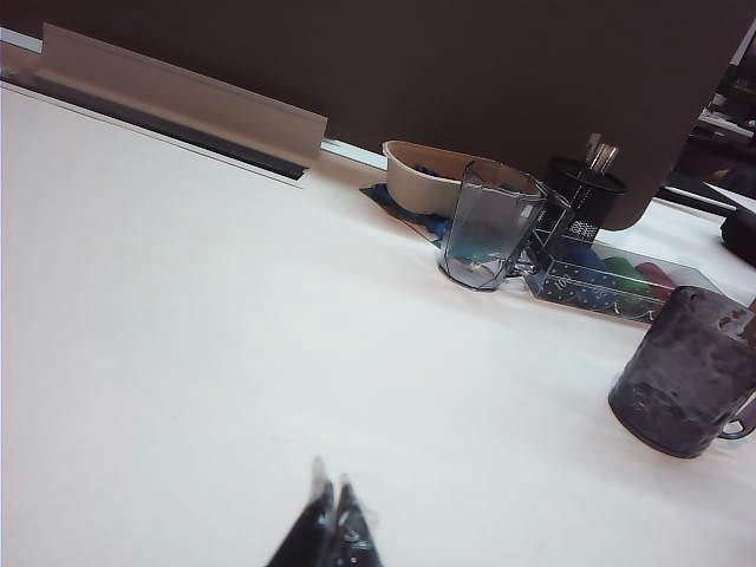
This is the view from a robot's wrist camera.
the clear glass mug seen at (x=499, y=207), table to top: 0.10 m
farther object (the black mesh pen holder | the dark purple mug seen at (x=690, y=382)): the black mesh pen holder
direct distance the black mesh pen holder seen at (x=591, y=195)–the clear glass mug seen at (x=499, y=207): 0.19 m
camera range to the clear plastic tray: 0.52 m
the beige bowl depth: 0.57 m
